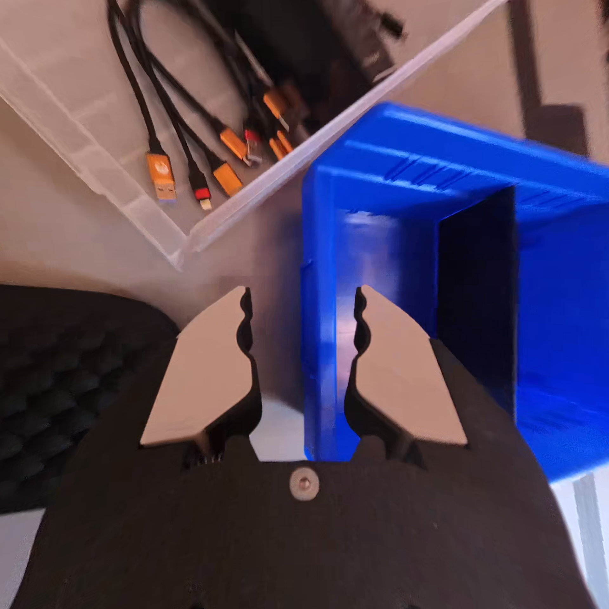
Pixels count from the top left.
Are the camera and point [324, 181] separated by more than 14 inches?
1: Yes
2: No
2
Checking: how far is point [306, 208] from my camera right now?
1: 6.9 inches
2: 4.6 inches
1
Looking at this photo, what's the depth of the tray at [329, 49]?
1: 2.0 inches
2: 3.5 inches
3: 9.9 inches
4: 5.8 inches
4
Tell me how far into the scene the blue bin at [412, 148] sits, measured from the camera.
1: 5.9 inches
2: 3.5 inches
1
